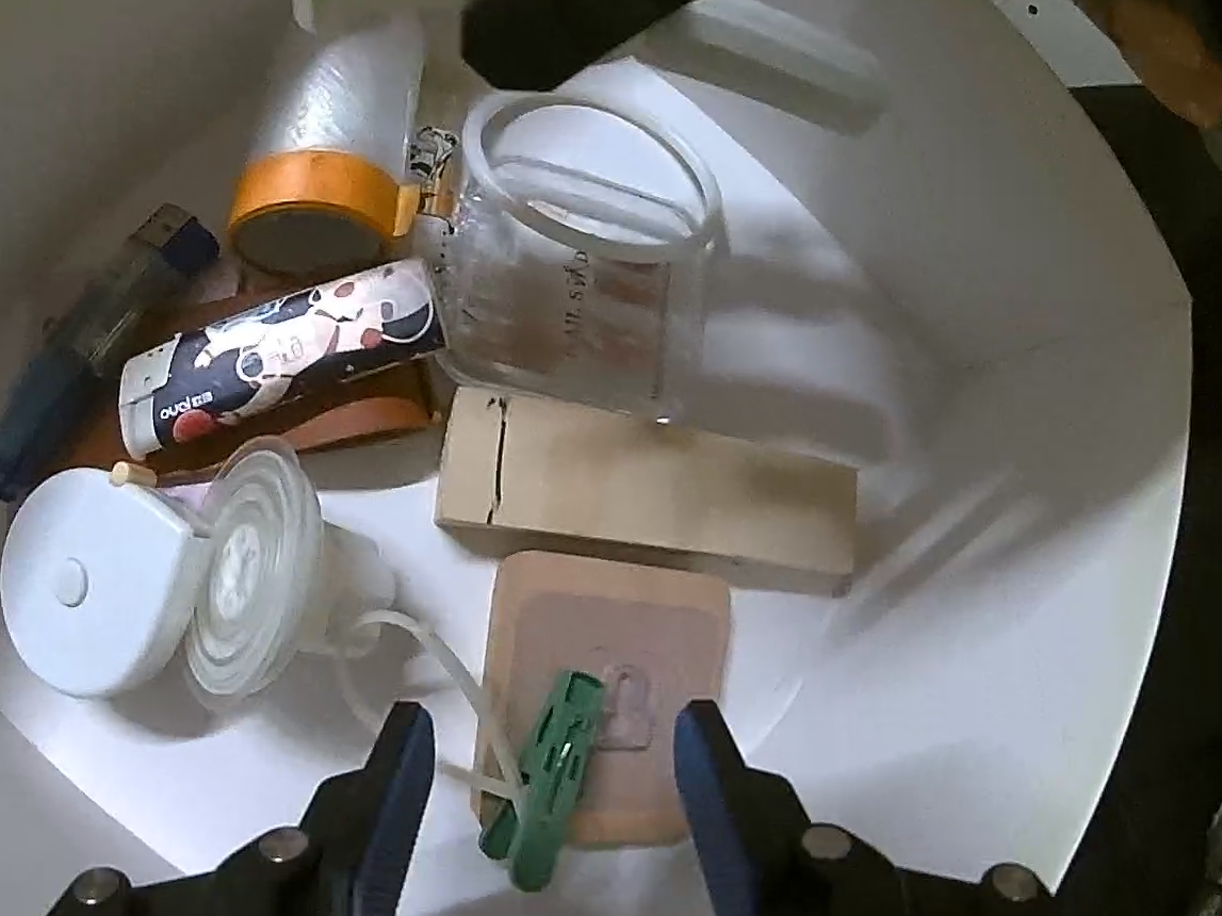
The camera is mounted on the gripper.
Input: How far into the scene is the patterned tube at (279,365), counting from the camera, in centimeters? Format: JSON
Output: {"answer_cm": 13.2}
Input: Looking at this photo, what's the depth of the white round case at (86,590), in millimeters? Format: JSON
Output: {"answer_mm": 117}
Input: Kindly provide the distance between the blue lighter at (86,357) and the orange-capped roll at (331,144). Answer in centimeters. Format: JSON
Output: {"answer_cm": 7.7}
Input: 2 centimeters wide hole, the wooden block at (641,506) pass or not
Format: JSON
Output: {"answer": false}
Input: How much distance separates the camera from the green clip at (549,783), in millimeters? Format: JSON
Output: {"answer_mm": 153}
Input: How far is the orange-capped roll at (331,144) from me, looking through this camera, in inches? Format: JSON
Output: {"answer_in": 4.8}
